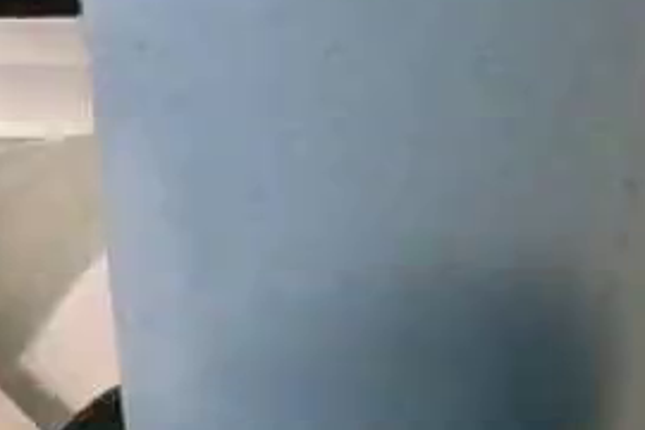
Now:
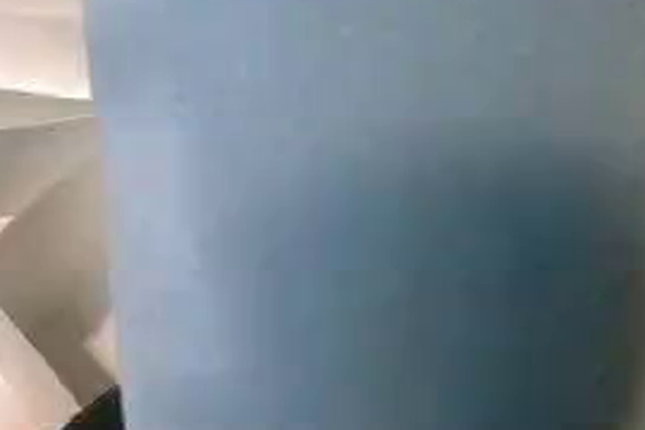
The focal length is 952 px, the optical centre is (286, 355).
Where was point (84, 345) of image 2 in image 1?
[20, 363]
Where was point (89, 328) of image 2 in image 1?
[21, 348]
